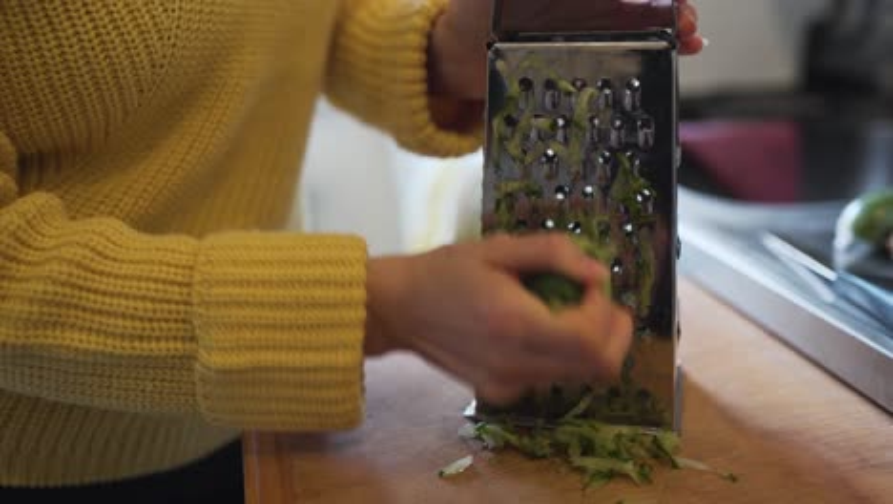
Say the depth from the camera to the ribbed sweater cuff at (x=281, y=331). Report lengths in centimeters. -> 69.6 cm
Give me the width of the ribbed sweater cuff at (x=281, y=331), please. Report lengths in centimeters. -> 9.5 cm
